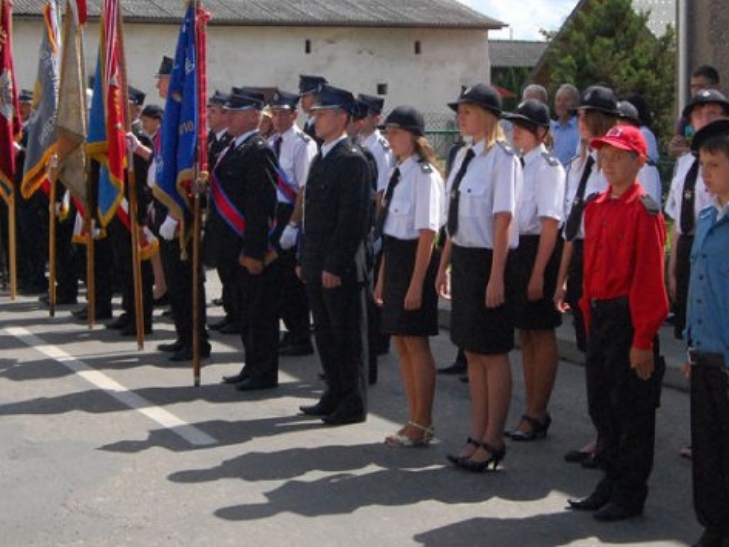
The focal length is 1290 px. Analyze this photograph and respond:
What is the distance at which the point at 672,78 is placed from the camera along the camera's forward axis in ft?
88.6

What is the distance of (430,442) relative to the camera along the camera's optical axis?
7.63 m

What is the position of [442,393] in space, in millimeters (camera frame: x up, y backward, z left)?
(-848, -9199, -553)

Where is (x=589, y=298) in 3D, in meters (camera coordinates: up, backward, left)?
(-0.13, -6.43, -1.12)

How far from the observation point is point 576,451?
7365 mm

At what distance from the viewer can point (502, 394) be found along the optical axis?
696 centimetres

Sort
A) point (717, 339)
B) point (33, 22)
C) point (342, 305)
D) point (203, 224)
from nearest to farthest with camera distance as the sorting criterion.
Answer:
point (717, 339) < point (342, 305) < point (203, 224) < point (33, 22)

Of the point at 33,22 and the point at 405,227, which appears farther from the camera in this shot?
the point at 33,22

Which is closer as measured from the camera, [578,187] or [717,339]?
[717,339]

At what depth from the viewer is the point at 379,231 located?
32.0 ft

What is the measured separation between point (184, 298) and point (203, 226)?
855 millimetres

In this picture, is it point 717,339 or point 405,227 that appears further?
point 405,227

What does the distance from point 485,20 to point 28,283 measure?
37.1 m

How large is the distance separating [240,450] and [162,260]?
11.7ft

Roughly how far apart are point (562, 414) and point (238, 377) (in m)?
2.38

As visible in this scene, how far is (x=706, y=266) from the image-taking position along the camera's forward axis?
18.2ft

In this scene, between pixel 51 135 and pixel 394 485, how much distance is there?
7.00 metres

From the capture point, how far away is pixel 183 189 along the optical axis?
32.0 feet

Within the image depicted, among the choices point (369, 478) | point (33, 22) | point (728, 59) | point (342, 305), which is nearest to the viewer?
point (369, 478)

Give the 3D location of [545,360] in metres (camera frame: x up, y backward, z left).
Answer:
(-0.51, -7.63, -1.07)

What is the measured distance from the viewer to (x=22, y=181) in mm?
13392

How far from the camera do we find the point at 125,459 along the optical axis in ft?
23.6

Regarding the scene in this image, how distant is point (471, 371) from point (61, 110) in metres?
6.43
